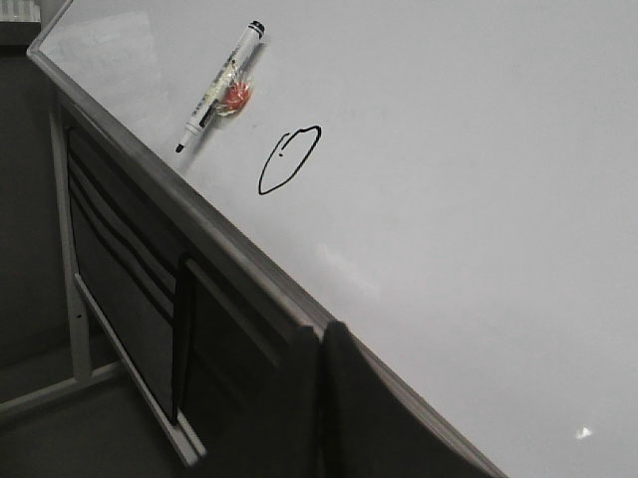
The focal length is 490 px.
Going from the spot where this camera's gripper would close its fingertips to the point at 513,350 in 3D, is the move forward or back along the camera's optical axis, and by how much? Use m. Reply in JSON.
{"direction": "forward", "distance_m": 0.136}

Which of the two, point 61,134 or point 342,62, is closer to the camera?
point 342,62

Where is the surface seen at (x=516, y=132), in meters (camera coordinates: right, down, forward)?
(0.117, -0.058, 0.297)

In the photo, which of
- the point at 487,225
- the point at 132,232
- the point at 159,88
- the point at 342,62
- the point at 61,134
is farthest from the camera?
the point at 61,134

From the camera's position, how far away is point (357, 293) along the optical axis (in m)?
0.313

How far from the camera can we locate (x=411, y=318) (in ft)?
0.946

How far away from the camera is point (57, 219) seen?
3.554ft

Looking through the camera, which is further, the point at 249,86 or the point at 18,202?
the point at 18,202

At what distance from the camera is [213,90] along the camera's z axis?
43.7cm

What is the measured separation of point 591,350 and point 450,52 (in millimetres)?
216

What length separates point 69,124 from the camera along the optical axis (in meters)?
0.798

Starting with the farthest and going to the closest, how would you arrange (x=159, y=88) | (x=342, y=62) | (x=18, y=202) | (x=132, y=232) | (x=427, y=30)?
(x=18, y=202) > (x=132, y=232) > (x=159, y=88) > (x=342, y=62) > (x=427, y=30)

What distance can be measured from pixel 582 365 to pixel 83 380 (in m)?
1.208

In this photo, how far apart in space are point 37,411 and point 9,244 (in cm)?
40.6

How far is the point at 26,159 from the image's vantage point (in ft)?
3.242

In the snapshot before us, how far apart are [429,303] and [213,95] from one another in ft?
0.894

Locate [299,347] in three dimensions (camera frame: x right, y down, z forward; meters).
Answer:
(-0.005, 0.024, 0.100)

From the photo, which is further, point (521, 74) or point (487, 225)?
point (521, 74)

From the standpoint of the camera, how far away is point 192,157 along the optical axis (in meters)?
0.452

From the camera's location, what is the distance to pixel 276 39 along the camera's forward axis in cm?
45.2

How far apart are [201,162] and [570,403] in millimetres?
340

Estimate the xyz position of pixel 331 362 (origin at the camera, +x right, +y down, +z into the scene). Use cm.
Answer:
(0.2, 2.6, 9.3)

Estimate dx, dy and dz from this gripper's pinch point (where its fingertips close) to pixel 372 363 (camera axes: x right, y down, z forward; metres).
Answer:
(0.029, 0.049, 0.173)

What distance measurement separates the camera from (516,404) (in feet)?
0.801

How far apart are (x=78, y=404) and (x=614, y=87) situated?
1277mm

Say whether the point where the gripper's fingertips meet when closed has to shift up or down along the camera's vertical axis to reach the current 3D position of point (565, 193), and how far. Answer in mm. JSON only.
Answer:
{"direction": "up", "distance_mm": 51}

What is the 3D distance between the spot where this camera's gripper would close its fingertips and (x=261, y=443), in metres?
0.050
